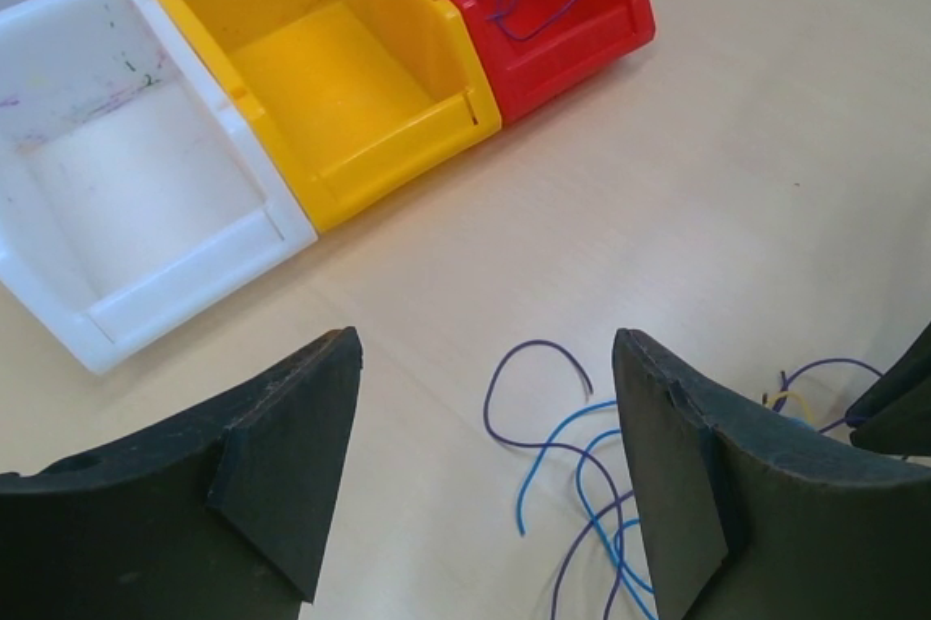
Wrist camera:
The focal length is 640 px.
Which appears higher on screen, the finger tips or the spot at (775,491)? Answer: The finger tips are higher in the photo.
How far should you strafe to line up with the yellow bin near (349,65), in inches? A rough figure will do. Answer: 4 inches to the left, approximately.
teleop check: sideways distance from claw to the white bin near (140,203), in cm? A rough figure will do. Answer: About 21 centimeters to the left, I think.
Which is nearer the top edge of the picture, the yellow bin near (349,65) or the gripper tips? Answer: The yellow bin near (349,65) is closer to the top edge than the gripper tips.
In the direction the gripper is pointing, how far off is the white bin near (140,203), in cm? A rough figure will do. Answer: Close to 18 centimeters.
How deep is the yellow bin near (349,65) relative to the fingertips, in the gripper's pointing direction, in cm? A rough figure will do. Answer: 28 centimeters along the approach axis.
